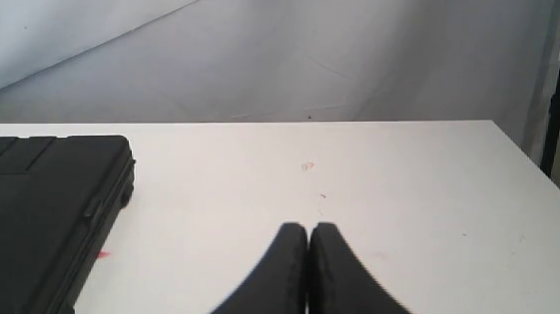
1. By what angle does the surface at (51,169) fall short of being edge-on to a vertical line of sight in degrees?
90 deg
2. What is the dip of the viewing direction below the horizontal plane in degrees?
28 deg
